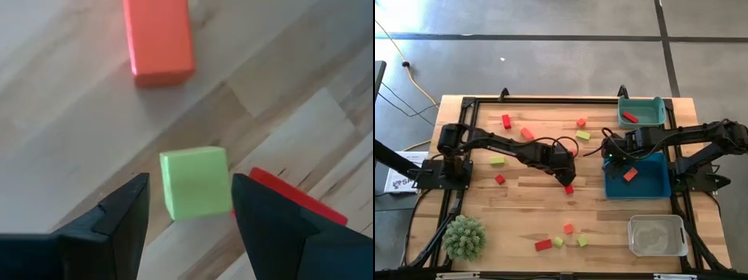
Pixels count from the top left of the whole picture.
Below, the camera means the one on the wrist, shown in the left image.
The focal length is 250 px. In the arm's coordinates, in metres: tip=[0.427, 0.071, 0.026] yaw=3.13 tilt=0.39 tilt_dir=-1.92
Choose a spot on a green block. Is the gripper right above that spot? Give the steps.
Green block: at (194, 180)
Where the gripper would land: (193, 184)
Offset right in the image ≈ 0.001 m
Offset up in the image ≈ 0.002 m
Image right, in the arm's axes = (cos(yaw), sin(yaw)) = (cos(3.13), sin(3.13)) = (-1.000, 0.012)
Image up, in the arm's axes = (-sin(yaw), cos(yaw)) = (-0.012, -1.000)
Move = offset right × image right + offset up × image up = 0.001 × (-1.000, 0.012) + 0.002 × (-0.012, -1.000) = (-0.001, -0.002) m
Goal = tip + move = (0.427, 0.071) + (-0.001, -0.002) = (0.426, 0.069) m
Distance to move = √((-0.001)² + (-0.002)²) = 0.002 m
Lined up (within 0.02 m)? 0.002 < 0.02, so yes
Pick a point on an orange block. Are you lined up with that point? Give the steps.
Orange block: at (157, 39)
Where the gripper would land: (193, 184)
Offset right in the image ≈ -0.016 m
Offset up in the image ≈ 0.065 m
Image right, in the arm's axes = (cos(yaw), sin(yaw)) = (cos(3.13), sin(3.13)) = (-1.000, 0.012)
Image up, in the arm's axes = (-sin(yaw), cos(yaw)) = (-0.012, -1.000)
Move = offset right × image right + offset up × image up = -0.016 × (-1.000, 0.012) + 0.065 × (-0.012, -1.000) = (0.015, -0.065) m
Goal = tip + move = (0.427, 0.071) + (0.015, -0.065) = (0.442, 0.006) m
Distance to move = √(0.015² + (-0.065)²) = 0.067 m
Lined up (within 0.02 m)? 0.067 ≥ 0.02, so no
